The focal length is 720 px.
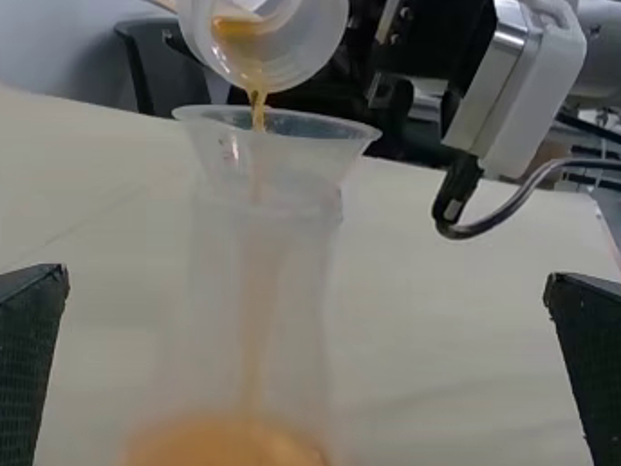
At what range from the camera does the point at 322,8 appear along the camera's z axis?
0.732 ft

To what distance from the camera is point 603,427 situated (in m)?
0.088

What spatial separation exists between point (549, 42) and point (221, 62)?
0.098 metres

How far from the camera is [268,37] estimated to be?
0.227m

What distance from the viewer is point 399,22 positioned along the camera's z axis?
0.238 m

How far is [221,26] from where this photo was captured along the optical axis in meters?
0.223

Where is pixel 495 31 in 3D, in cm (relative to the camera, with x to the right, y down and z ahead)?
(5.4, -5.9, 21.2)

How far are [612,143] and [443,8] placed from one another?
14.4 centimetres

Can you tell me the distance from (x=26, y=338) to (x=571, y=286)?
7.1 cm

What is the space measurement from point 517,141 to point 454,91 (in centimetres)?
3.3

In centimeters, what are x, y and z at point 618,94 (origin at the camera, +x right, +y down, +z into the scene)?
(12.5, -5.6, 29.7)

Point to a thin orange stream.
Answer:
(260, 120)

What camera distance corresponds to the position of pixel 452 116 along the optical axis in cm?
22.5

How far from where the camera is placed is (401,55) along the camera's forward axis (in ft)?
0.802

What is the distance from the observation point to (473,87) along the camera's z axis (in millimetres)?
215
